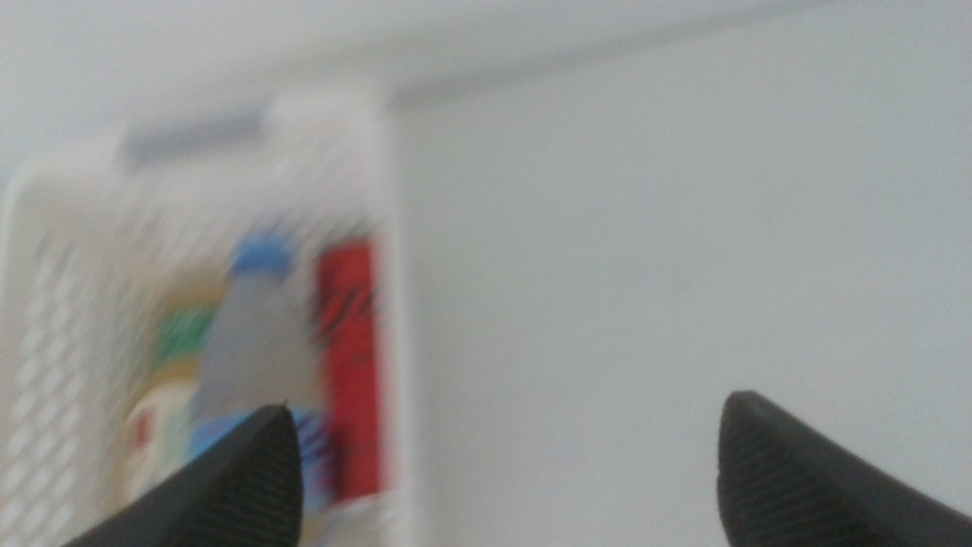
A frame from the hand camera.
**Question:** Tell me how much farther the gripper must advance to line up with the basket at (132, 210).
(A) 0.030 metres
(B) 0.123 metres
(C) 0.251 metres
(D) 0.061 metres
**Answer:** (C) 0.251 metres

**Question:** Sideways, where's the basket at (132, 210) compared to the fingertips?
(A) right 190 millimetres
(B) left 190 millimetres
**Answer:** (B) left 190 millimetres

